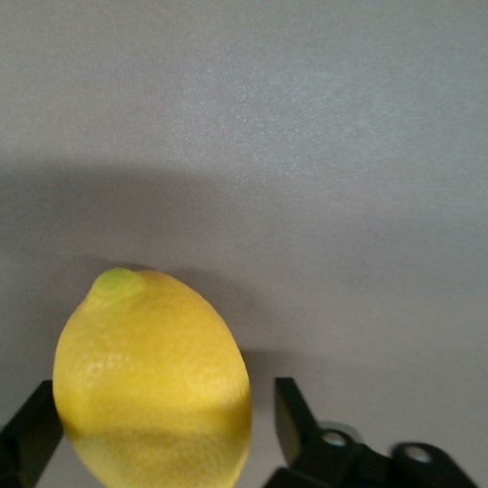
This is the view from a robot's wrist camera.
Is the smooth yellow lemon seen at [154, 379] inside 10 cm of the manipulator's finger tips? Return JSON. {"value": true}
